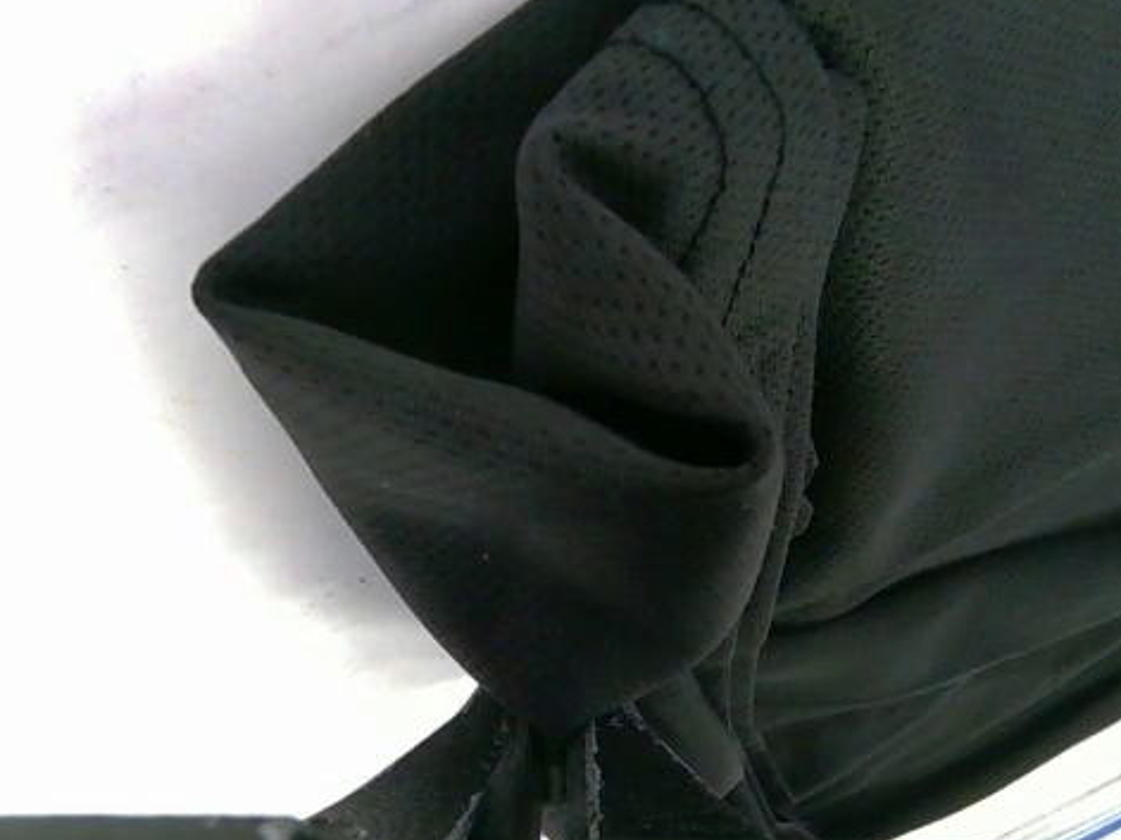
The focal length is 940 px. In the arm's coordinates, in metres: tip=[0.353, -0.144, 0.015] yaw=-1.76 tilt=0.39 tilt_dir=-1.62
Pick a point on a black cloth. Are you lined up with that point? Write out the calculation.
Black cloth: pixel (834, 372)
Where the gripper would land: (549, 628)
Offset right in the picture ≈ 0.036 m
Offset up in the picture ≈ 0.049 m
Picture right, in the arm's axes = (cos(yaw), sin(yaw)) = (cos(-1.76), sin(-1.76)) = (-0.188, -0.982)
Picture up, in the arm's axes = (-sin(yaw), cos(yaw)) = (0.982, -0.188)
Move = offset right · picture right + offset up · picture up = 0.036 · (-0.188, -0.982) + 0.049 · (0.982, -0.188) = (0.041, -0.045) m
Target = tip + move = (0.353, -0.144) + (0.041, -0.045) = (0.394, -0.189) m
Length of the move = √(0.041² + (-0.045)²) = 0.061 m
Lined up (within 0.02 m)? 0.061 ≥ 0.02, so no
